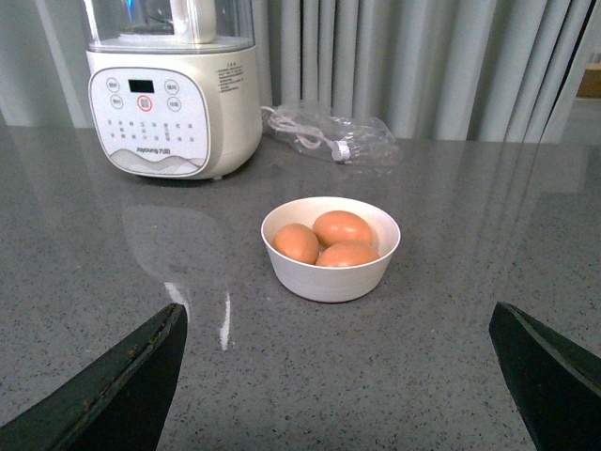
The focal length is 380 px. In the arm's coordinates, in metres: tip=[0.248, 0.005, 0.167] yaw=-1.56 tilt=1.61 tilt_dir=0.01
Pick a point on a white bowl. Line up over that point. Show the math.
White bowl: pixel (331, 276)
Going straight down, the gripper lands: below the picture
Offset right in the picture ≈ 0.012 m
Offset up in the picture ≈ 0.154 m
Picture right, in the arm's axes = (cos(yaw), sin(yaw)) = (cos(-1.56), sin(-1.56)) = (0.011, -1.000)
Picture up, in the arm's axes = (-sin(yaw), cos(yaw)) = (1.000, 0.011)
Move = offset right × picture right + offset up × picture up = 0.012 × (0.011, -1.000) + 0.154 × (1.000, 0.011) = (0.154, -0.010) m
Target = tip + move = (0.248, 0.005) + (0.154, -0.010) = (0.402, -0.005) m
Length of the move = √(0.154² + (-0.010)²) = 0.154 m
Lined up already (within 0.02 m)? 0.154 ≥ 0.02, so no
